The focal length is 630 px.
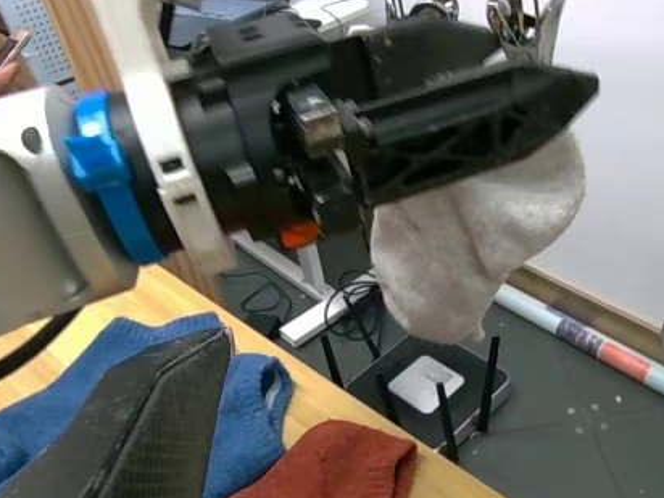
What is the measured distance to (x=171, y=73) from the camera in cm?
16.6

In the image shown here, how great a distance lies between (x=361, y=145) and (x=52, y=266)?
0.086 metres

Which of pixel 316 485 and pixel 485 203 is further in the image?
pixel 316 485

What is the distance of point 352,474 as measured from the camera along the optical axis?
1.053 feet

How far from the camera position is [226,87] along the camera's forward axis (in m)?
0.165

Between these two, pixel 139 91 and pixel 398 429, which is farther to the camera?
pixel 398 429

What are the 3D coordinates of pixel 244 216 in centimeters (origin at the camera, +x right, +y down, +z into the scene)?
(-2.3, -0.9, 17.5)

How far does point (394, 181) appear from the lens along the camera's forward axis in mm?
172

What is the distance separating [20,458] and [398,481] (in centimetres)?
20.8

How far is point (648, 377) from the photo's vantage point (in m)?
1.043

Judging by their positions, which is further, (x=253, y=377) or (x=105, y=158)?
(x=253, y=377)

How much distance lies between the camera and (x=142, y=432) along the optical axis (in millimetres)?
71

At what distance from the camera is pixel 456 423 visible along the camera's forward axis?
1.002m

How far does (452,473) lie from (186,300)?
0.243 metres

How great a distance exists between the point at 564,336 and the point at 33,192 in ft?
3.712

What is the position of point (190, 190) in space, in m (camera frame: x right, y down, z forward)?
(-0.035, -0.014, 0.164)

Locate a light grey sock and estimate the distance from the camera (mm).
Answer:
(482, 237), 206 mm

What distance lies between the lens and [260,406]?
1.191ft
